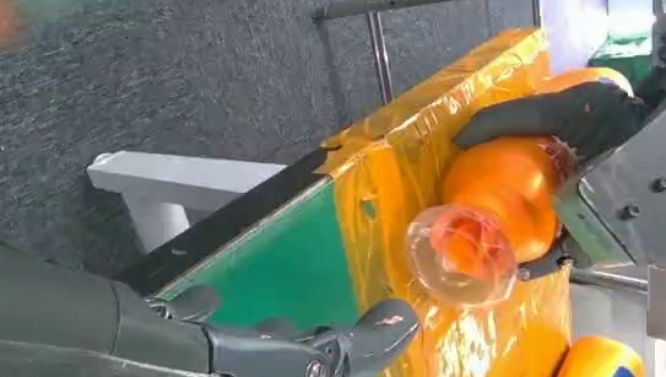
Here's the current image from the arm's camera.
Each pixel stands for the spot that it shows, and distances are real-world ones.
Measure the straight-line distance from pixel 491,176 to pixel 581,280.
Approximately 105.7cm.

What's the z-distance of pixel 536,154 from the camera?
It's roughly 36.7cm from the lens.

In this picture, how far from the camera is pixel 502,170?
I'd estimate 36.2cm.

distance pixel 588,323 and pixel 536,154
Roughly 110.5cm.

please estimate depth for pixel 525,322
Roughly 54.7cm from the viewpoint.

